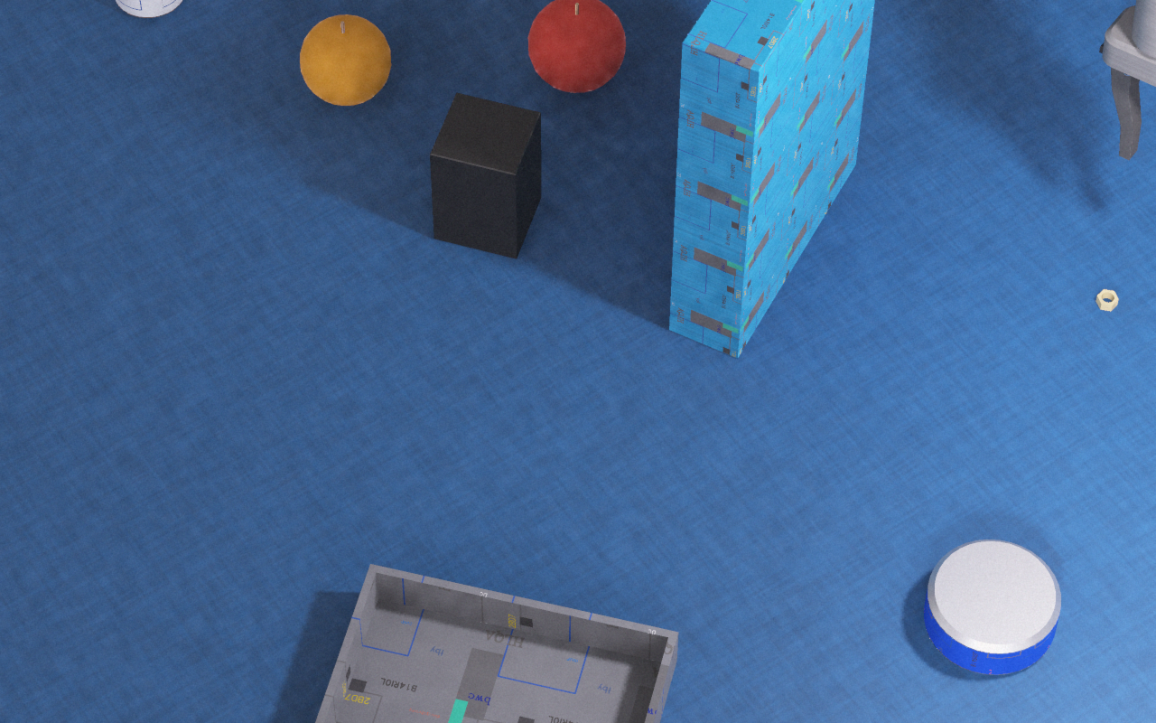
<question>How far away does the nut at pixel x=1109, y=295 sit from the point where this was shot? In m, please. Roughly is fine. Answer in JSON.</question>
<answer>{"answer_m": 2.2}</answer>
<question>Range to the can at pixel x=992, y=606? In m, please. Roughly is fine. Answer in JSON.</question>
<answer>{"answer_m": 2.1}</answer>
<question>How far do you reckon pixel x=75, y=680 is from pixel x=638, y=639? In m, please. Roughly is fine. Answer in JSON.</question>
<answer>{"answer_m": 0.4}</answer>
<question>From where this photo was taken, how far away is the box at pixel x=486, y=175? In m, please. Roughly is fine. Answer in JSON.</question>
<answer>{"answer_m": 2.2}</answer>
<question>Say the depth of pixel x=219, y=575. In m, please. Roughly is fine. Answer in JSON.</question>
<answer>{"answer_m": 2.1}</answer>
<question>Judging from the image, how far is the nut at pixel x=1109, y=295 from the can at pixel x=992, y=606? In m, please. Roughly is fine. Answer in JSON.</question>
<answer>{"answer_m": 0.3}</answer>
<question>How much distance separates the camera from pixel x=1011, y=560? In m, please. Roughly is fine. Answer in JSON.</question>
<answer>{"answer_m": 2.1}</answer>
